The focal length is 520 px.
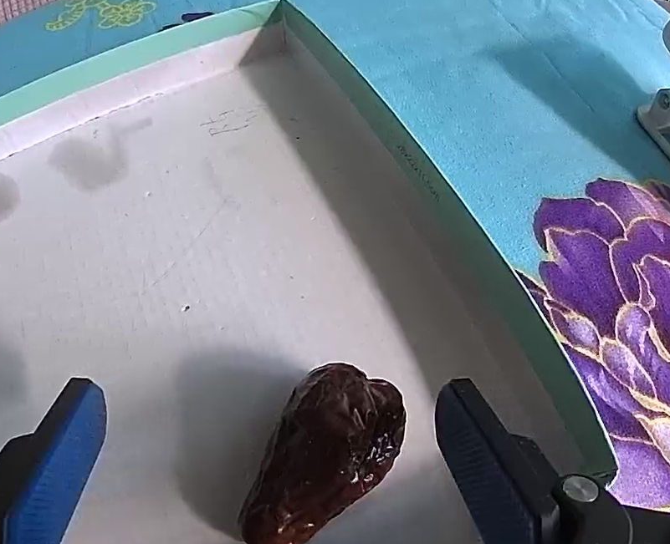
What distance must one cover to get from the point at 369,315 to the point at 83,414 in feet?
0.310

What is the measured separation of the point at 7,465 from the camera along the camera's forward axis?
7.2 centimetres

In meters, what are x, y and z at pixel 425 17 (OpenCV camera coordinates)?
(0.052, -0.135, 0.248)

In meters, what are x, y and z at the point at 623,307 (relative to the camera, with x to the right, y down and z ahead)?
(0.103, 0.013, 0.161)

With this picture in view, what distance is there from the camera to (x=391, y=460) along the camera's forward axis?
0.124m

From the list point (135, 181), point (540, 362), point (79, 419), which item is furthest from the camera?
point (135, 181)

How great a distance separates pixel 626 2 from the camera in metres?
0.270

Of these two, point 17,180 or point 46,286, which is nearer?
point 46,286

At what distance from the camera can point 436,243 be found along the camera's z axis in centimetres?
17.0

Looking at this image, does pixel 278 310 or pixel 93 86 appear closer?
pixel 278 310

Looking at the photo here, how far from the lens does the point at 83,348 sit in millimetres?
156

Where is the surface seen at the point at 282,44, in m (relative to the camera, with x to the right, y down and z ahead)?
(-0.023, -0.108, 0.226)

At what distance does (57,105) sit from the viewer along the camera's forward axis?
0.197 m

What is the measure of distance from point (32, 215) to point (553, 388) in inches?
7.90

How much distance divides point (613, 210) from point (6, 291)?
0.778 feet

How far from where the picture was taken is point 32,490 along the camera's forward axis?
6.8 centimetres

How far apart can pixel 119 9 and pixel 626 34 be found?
310 millimetres

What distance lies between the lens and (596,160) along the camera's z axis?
19.5cm

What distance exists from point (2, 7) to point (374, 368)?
38.5 centimetres

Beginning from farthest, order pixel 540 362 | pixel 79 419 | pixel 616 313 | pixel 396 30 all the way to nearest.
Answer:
pixel 396 30
pixel 616 313
pixel 540 362
pixel 79 419

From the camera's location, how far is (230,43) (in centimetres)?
21.6

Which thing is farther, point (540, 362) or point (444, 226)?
point (444, 226)

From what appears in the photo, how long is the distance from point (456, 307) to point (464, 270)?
0.013 meters
